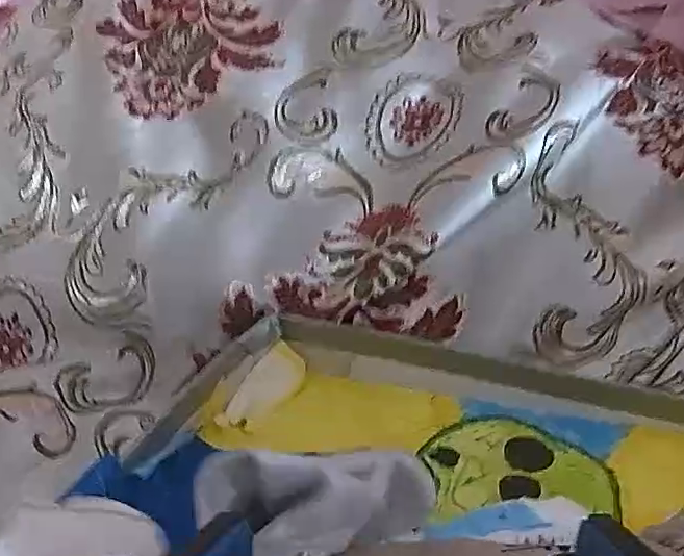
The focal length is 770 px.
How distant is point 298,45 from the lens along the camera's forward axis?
55.1 cm

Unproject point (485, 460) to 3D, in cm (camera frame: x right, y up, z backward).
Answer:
(6.9, -8.9, -36.4)

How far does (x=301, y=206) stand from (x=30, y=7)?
1.218ft

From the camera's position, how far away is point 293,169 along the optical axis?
0.487 meters

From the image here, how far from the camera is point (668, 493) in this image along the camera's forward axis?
1.080ft

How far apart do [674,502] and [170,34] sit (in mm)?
474

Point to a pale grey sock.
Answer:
(311, 489)

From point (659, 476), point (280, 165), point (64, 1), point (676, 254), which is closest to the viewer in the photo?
point (659, 476)

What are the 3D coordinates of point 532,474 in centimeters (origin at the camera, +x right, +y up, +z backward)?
(9.0, -9.3, -35.2)

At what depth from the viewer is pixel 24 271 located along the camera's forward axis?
17.64 inches

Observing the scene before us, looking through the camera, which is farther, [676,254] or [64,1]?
[64,1]

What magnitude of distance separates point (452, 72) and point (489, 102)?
1.90 inches

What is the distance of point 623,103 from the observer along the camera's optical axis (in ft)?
1.612

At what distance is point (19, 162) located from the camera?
19.22 inches

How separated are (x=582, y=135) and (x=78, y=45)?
38.6cm

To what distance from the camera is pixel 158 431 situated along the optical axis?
1.141 ft

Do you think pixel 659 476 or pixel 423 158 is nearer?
pixel 659 476

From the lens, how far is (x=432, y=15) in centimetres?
55.9
